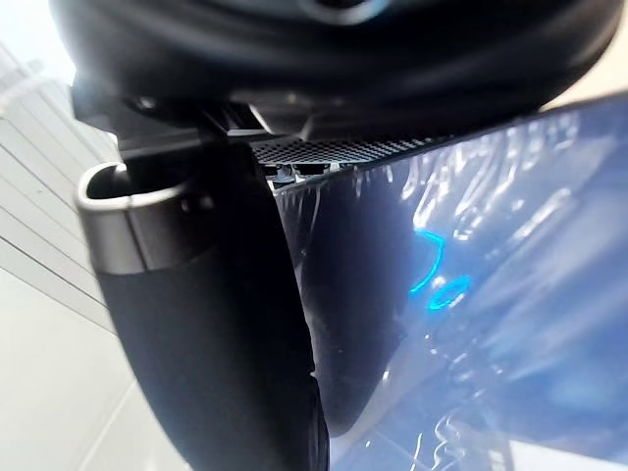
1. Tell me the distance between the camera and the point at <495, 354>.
3.3 inches
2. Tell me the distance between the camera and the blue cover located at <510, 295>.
3.1 inches
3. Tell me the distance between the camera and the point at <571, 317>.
2.9 inches
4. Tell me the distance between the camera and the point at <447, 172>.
2.8 inches
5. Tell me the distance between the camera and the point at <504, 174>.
2.7 inches
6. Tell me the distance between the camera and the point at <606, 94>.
2.4 inches
